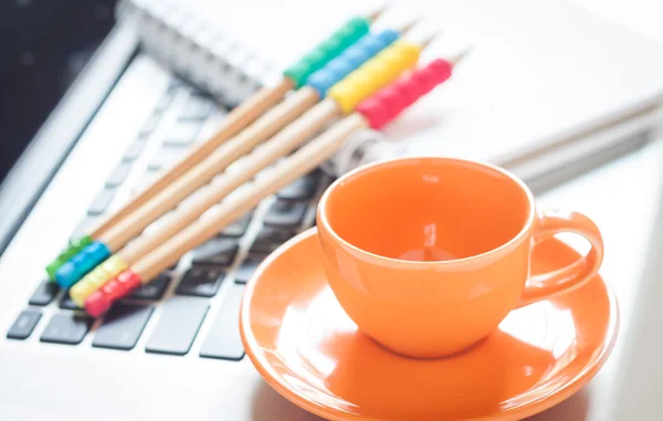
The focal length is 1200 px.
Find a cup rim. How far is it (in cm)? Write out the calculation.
Pixel: (427, 264)
Opposite edges: (318, 211), (535, 213)
Apparent size = sqrt((535 - 318)**2 + (213 - 211)**2) = 217 px
Physical size ~ 7.4 cm
Distance = focal length * physical size / apparent size = 1200 * 7.4 / 217 = 40.9 cm
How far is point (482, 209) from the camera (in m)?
0.440
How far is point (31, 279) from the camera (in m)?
0.506
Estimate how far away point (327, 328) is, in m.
0.438
